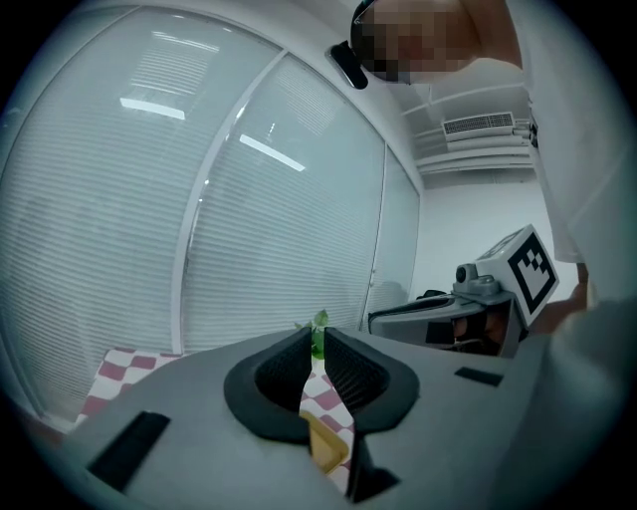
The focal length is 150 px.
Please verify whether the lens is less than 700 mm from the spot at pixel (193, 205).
Yes

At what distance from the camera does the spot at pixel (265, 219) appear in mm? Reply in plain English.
In camera coordinates, the spot at pixel (265, 219) has a depth of 573 mm.

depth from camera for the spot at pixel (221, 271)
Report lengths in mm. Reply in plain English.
The spot at pixel (221, 271) sits 481 mm from the camera.

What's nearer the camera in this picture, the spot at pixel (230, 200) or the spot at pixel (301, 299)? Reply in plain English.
Comparing the spot at pixel (230, 200) with the spot at pixel (301, 299), the nearer to the camera is the spot at pixel (230, 200).

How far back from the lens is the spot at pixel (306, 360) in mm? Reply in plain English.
The spot at pixel (306, 360) sits 91 mm from the camera.

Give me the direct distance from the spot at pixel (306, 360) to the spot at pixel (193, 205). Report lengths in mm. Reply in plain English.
From the spot at pixel (306, 360) to the spot at pixel (193, 205) it is 540 mm.

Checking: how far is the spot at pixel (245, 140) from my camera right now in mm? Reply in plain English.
The camera sees the spot at pixel (245, 140) at a depth of 482 mm.

